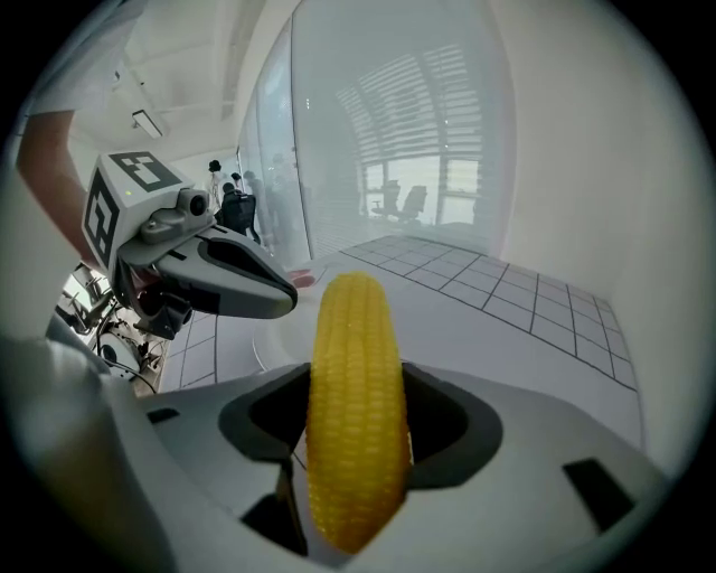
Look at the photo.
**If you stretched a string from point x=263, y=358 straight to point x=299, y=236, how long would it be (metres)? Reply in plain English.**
About 1.260 m apart.

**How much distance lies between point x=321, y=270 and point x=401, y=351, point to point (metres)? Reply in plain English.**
It's about 0.238 m.

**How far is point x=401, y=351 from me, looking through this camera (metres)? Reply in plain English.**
About 0.155 m.

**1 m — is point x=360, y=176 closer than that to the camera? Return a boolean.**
True

